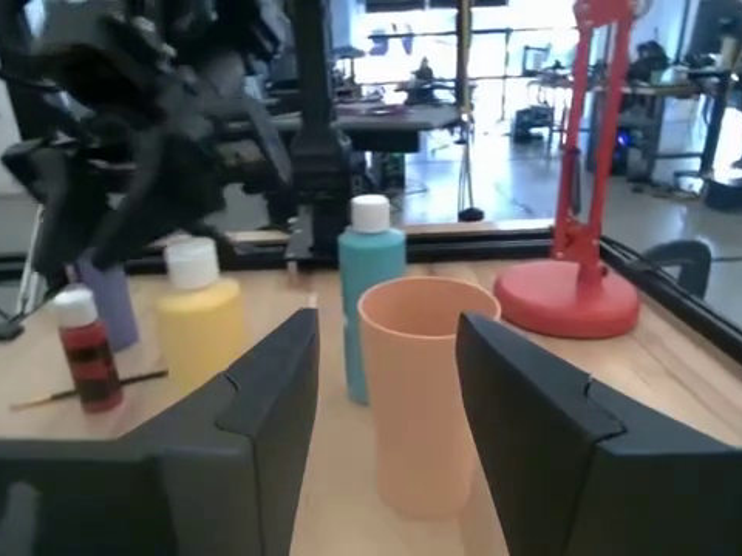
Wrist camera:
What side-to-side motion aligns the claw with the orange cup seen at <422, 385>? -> Right 2.7 cm
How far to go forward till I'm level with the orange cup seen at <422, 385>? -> 12.4 cm
